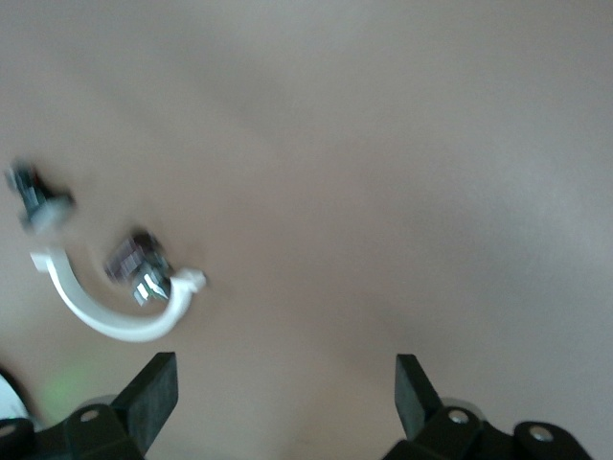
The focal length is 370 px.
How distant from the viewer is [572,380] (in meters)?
0.39

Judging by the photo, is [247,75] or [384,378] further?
[384,378]

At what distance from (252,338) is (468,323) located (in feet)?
0.80

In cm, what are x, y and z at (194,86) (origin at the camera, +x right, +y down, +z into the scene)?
(-10.5, -13.5, 33.9)

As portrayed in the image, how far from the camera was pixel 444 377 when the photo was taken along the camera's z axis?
0.42 meters

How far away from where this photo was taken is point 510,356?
0.39 meters

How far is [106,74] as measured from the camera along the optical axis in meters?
0.35

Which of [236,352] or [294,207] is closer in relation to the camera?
[294,207]

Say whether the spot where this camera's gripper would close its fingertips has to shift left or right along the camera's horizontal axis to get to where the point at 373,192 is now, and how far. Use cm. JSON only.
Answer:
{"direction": "right", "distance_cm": 7.0}

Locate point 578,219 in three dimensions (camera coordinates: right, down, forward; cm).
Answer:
(24.1, -1.3, 33.0)

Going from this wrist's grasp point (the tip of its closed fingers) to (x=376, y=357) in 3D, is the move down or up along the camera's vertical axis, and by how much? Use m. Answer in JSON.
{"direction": "down", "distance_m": 0.079}

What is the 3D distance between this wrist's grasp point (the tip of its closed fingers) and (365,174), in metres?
0.22

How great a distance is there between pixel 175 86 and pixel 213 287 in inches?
8.35

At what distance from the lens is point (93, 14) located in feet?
1.08

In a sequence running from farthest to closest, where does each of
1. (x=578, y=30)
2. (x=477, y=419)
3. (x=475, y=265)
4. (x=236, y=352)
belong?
(x=236, y=352)
(x=475, y=265)
(x=578, y=30)
(x=477, y=419)

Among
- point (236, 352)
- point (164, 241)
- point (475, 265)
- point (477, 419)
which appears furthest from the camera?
point (236, 352)

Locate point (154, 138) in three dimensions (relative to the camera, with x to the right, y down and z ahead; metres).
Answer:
(-0.152, -0.094, 0.363)

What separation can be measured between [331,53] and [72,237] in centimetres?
35.1

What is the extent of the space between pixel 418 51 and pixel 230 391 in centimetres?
43.9

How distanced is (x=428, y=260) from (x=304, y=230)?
127mm

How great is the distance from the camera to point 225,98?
0.34 metres

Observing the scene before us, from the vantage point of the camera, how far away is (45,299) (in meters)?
0.47

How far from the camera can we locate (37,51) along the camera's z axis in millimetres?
348

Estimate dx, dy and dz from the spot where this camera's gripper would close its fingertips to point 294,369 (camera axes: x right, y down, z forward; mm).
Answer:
(-8, 101, 284)

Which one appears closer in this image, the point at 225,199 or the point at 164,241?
the point at 225,199

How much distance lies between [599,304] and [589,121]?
0.582ft

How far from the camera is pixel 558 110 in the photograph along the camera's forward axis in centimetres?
30.0
